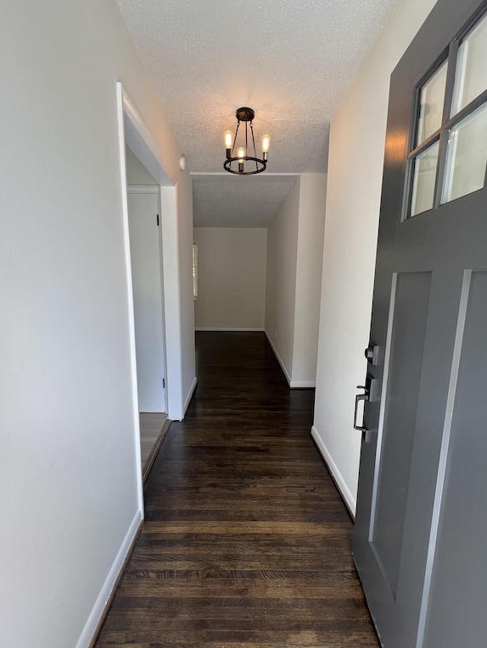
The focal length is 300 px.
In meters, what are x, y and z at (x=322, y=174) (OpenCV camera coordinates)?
(0.87, -1.66, 3.31)

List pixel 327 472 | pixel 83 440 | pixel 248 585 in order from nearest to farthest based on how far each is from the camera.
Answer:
pixel 83 440 < pixel 248 585 < pixel 327 472

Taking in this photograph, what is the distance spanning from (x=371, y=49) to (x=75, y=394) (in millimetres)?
2115

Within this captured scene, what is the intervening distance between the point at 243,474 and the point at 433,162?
2.04 m

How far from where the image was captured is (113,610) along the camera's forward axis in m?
1.23

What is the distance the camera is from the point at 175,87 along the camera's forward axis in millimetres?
1855

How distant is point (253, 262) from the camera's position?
23.8ft

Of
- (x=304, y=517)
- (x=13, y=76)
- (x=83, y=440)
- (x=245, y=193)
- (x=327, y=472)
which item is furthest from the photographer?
(x=245, y=193)

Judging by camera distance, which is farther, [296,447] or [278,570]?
[296,447]

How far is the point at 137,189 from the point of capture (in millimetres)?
2569

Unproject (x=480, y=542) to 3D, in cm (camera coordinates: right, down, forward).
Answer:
(53, 49, 67)

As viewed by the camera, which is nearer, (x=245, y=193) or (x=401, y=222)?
(x=401, y=222)

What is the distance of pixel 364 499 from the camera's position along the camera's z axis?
4.29 ft

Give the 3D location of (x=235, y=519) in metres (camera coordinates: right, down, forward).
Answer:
(-0.05, 1.12, 1.71)

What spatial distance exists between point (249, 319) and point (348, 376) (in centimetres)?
566

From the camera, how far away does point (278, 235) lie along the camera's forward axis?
17.1 ft

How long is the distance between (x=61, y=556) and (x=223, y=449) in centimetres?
156

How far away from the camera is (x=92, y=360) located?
3.67ft

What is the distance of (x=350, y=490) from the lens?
5.87 ft

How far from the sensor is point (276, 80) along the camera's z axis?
1766 millimetres

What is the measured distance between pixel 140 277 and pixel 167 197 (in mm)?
736

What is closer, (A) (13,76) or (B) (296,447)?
(A) (13,76)

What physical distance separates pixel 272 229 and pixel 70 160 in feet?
17.7
